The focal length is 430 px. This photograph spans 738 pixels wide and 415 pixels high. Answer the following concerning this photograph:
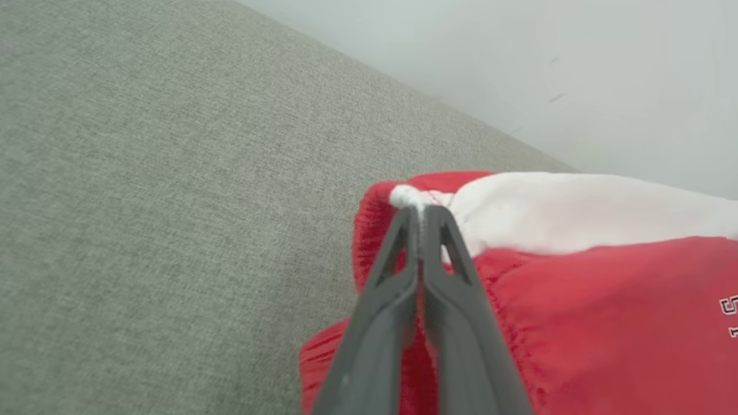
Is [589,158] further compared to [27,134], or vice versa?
[589,158]

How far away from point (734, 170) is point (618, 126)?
0.623 ft

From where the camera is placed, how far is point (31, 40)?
0.183 meters

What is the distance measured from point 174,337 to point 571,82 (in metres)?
0.476

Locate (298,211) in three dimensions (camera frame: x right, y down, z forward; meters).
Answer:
(-0.029, 0.002, 0.181)

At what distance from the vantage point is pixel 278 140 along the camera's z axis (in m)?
0.206

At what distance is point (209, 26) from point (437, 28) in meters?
0.266

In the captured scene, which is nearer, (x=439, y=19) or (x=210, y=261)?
(x=210, y=261)

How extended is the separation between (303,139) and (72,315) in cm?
12.1

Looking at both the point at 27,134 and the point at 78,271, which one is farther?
the point at 27,134

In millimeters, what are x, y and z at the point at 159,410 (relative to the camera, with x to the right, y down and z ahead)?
(-56, 54, 118)

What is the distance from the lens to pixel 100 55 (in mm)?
193

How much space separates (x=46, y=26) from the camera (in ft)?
0.627

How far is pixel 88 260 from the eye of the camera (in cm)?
13.5

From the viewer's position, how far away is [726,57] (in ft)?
1.379

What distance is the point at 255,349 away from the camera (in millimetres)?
138

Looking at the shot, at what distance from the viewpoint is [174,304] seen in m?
0.137
